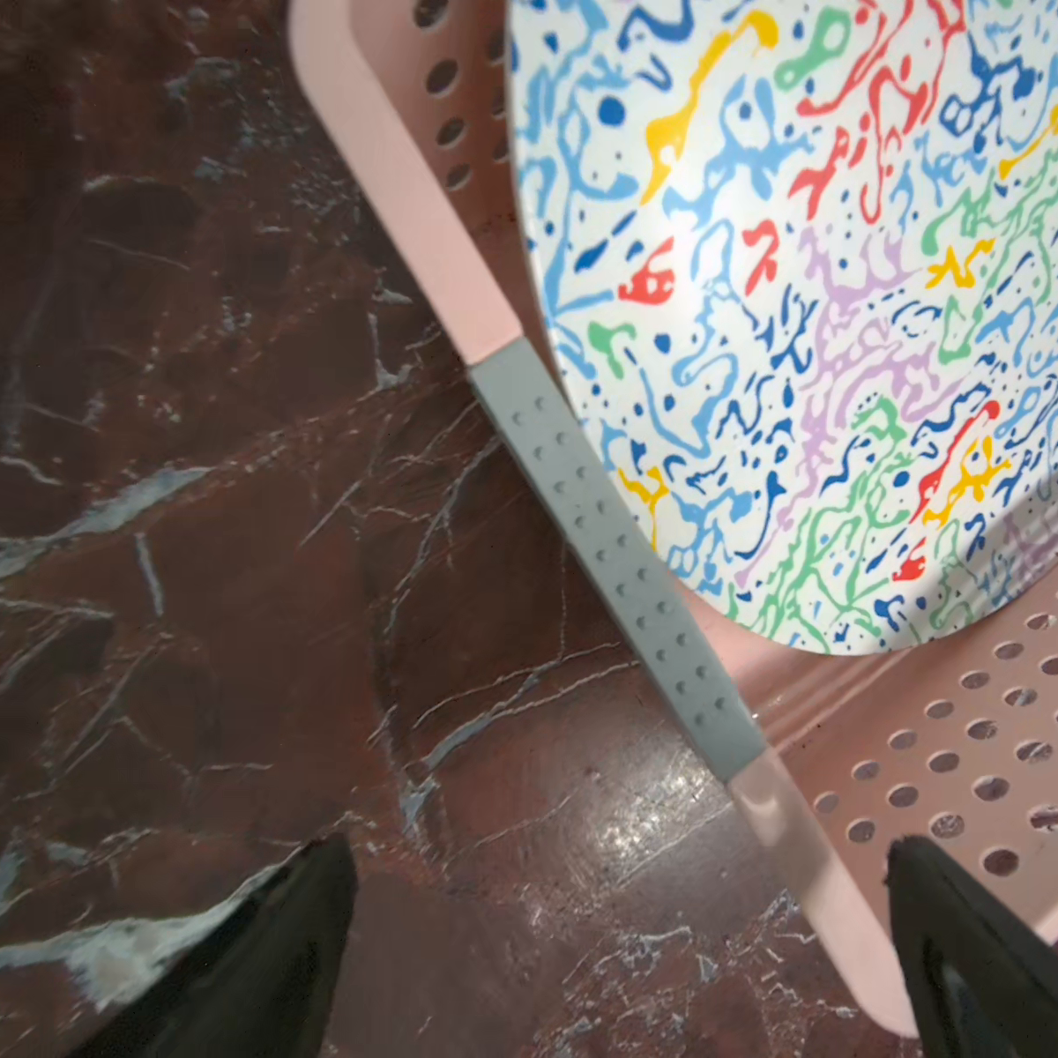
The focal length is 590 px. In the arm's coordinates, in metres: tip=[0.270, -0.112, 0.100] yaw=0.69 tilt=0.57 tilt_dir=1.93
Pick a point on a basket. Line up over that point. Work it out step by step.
Basket: pixel (1038, 740)
Going straight down, the gripper lands at: (559, 724)
Error right in the picture: about 0.118 m
Error up in the picture: about 0.003 m
Picture right, in the arm's axes = (cos(yaw), sin(yaw)) = (cos(0.69), sin(0.69)) = (0.771, 0.637)
Picture up, in the arm's axes = (-sin(yaw), cos(yaw)) = (-0.637, 0.771)
Move = error right * picture right + error up * picture up = 0.118 * (0.771, 0.637) + 0.003 * (-0.637, 0.771) = (0.089, 0.077) m
Goal = tip + move = (0.270, -0.112) + (0.089, 0.077) = (0.359, -0.035) m
Distance to move = sqrt(0.089^2 + 0.077^2) = 0.118 m
Lined up before moving (within 0.02 m)? 0.118 >= 0.02, so no
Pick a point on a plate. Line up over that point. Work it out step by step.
Plate: pixel (891, 229)
Going straight down, the gripper lands at: (559, 724)
Error right in the picture: about 0.080 m
Error up in the picture: about 0.126 m
Picture right, in the arm's axes = (cos(yaw), sin(yaw)) = (cos(0.69), sin(0.69)) = (0.771, 0.637)
Picture up, in the arm's axes = (-sin(yaw), cos(yaw)) = (-0.637, 0.771)
Move = error right * picture right + error up * picture up = 0.080 * (0.771, 0.637) + 0.126 * (-0.637, 0.771) = (-0.019, 0.148) m
Goal = tip + move = (0.270, -0.112) + (-0.019, 0.148) = (0.251, 0.036) m
Distance to move = sqrt((-0.019)^2 + 0.148^2) = 0.149 m
Lined up before moving (within 0.02 m)? 0.149 >= 0.02, so no
